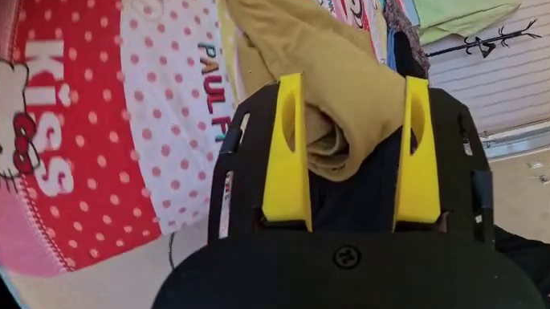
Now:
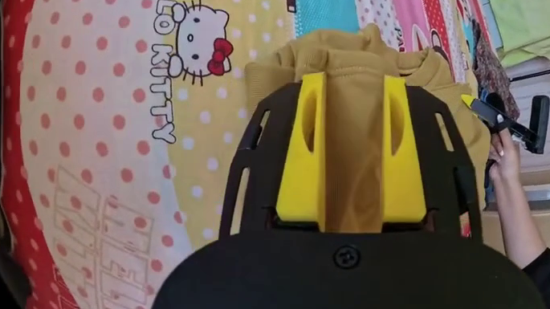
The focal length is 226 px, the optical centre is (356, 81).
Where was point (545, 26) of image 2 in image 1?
[458, 7]
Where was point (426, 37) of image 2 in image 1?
out of view
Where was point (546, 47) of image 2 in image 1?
[460, 25]
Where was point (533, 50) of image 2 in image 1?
[447, 27]
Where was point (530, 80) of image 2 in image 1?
[445, 55]
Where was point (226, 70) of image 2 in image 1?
out of view
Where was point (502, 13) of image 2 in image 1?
out of view
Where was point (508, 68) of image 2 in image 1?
[425, 45]
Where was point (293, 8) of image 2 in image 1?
out of view
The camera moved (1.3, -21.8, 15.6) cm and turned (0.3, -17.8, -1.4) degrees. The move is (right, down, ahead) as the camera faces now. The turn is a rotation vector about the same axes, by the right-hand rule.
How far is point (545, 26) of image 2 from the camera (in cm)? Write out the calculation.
Match in image 1: (458, 7)
Lens distortion: too large to triangulate
Depth by eye ~ 140.2 cm
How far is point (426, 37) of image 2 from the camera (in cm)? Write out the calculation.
Match in image 1: out of view, so can't triangulate
Depth by eye ~ 40.6 cm
